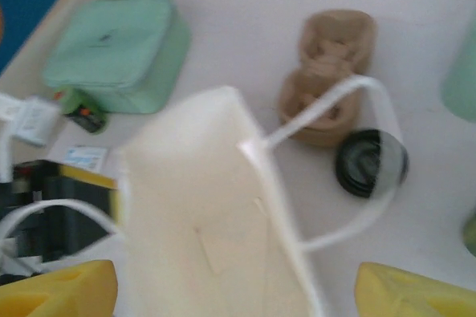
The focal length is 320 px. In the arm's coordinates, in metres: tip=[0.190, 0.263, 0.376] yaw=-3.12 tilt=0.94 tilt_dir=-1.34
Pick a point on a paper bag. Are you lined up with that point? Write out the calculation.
Paper bag: pixel (201, 237)
Going straight down, the gripper lands at: (309, 305)
Error right in the image ≈ -0.155 m
Error up in the image ≈ 0.098 m
Image right, in the arm's axes = (cos(yaw), sin(yaw)) = (cos(-3.12), sin(-3.12)) = (-1.000, -0.022)
Image up, in the arm's axes = (-sin(yaw), cos(yaw)) = (0.022, -1.000)
Move = error right × image right + error up × image up = -0.155 × (-1.000, -0.022) + 0.098 × (0.022, -1.000) = (0.157, -0.095) m
Goal = tip + move = (0.190, 0.263) + (0.157, -0.095) = (0.347, 0.168) m
Distance to move = √(0.157² + (-0.095)²) = 0.184 m
Lined up (within 0.02 m)? 0.184 ≥ 0.02, so no
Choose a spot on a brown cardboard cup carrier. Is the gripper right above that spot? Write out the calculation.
Brown cardboard cup carrier: pixel (327, 68)
Going straight down, the gripper lands at: (309, 305)
Error right in the image ≈ 0.060 m
Error up in the image ≈ 0.311 m
Image right, in the arm's axes = (cos(yaw), sin(yaw)) = (cos(-3.12), sin(-3.12)) = (-1.000, -0.022)
Image up, in the arm's axes = (-sin(yaw), cos(yaw)) = (0.022, -1.000)
Move = error right × image right + error up × image up = 0.060 × (-1.000, -0.022) + 0.311 × (0.022, -1.000) = (-0.053, -0.312) m
Goal = tip + move = (0.190, 0.263) + (-0.053, -0.312) = (0.137, -0.049) m
Distance to move = √((-0.053)² + (-0.312)²) = 0.316 m
Lined up (within 0.02 m)? 0.316 ≥ 0.02, so no
